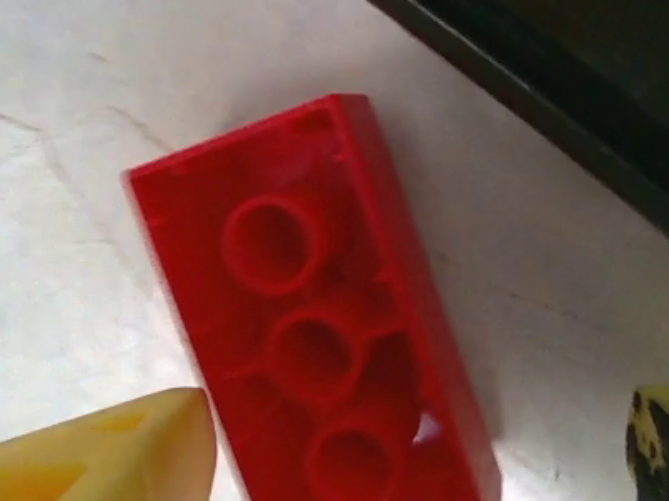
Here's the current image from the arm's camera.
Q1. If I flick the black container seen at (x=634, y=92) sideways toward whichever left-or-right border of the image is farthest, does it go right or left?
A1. left

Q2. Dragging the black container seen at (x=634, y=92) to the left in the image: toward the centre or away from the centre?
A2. toward the centre

